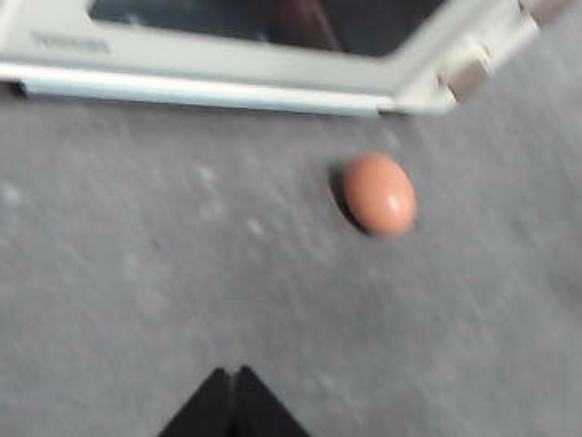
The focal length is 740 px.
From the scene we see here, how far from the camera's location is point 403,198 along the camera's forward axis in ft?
1.66

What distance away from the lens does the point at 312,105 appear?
0.51 metres

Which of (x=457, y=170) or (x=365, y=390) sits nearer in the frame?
(x=365, y=390)

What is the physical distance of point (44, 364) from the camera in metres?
0.33

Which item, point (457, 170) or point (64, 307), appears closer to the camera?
point (64, 307)

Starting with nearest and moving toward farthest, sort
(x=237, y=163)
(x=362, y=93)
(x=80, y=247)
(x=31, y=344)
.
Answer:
(x=31, y=344)
(x=80, y=247)
(x=237, y=163)
(x=362, y=93)

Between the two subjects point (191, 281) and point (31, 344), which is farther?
point (191, 281)

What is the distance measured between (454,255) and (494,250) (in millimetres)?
48

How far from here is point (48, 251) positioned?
14.20 inches

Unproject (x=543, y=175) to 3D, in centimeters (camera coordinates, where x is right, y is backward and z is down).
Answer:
(22.7, -69.0, -3.9)

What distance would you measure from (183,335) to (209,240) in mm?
65

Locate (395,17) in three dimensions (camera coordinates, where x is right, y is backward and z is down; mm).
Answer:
(63, -458, -123)

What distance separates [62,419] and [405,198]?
27.4 cm

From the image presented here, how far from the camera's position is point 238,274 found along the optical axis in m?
0.42

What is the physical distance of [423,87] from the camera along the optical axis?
55.1 cm

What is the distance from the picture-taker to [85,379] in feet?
1.11

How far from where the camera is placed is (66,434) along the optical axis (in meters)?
0.32

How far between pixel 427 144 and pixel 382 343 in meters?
0.21

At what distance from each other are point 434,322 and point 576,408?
12.5 cm

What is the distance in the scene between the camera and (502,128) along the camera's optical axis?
2.281ft

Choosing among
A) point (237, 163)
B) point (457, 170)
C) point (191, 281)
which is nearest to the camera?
point (191, 281)

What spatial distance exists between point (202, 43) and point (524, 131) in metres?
0.41

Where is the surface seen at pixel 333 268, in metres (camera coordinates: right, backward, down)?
(0.027, -0.472, 0.032)
